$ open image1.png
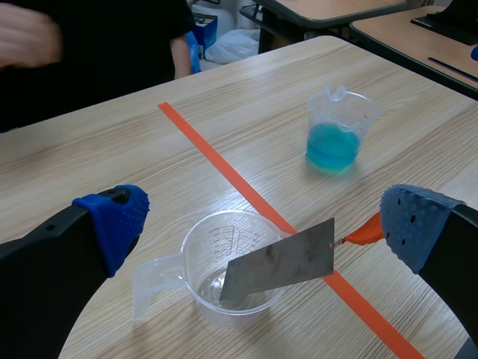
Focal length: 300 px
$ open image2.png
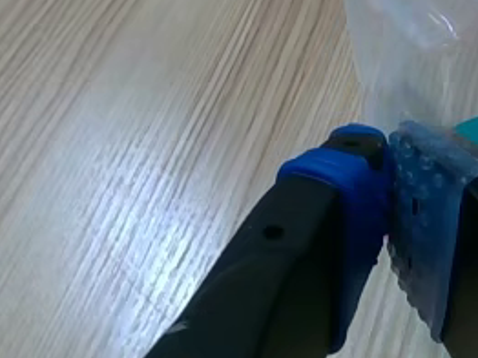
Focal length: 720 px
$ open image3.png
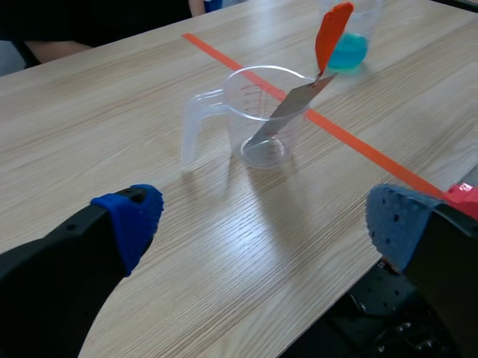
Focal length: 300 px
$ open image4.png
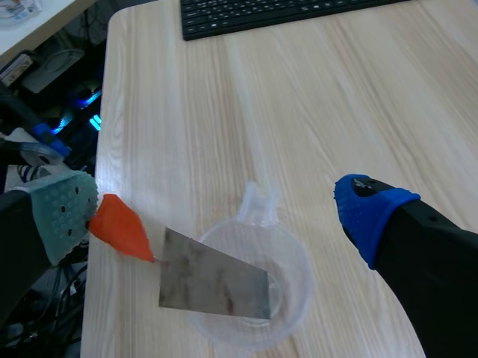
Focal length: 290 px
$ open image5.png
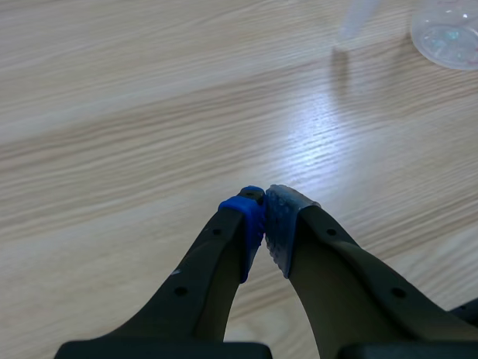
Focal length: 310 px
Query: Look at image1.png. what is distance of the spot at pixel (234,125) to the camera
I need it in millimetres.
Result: ~506 millimeters.
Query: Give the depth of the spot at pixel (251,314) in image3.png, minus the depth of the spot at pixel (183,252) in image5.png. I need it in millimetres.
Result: 60 millimeters.
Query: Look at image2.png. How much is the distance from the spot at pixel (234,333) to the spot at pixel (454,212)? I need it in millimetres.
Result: ~36 millimeters.
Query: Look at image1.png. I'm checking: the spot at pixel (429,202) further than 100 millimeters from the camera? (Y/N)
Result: N.
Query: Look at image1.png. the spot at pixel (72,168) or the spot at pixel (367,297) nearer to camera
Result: The spot at pixel (367,297).
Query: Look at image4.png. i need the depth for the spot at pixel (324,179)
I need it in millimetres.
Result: ~334 millimeters.
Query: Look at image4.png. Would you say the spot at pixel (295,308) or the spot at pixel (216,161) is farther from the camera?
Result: The spot at pixel (216,161).
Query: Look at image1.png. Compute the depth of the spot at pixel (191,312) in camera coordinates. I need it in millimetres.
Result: ~296 millimeters.
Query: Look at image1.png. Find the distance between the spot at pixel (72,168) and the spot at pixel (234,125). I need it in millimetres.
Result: ~258 millimeters.
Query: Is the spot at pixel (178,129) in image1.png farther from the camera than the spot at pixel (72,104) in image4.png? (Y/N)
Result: N.
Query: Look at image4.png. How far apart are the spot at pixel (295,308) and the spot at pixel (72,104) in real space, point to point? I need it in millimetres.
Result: ~855 millimeters.
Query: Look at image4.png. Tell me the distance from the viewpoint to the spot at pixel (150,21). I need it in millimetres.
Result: ~531 millimeters.
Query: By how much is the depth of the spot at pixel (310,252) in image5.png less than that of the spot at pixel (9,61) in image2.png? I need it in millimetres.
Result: 245 millimeters.
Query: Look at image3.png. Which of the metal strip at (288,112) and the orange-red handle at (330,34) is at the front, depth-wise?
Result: The orange-red handle.
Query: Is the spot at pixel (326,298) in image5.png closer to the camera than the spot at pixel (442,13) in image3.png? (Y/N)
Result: Y.
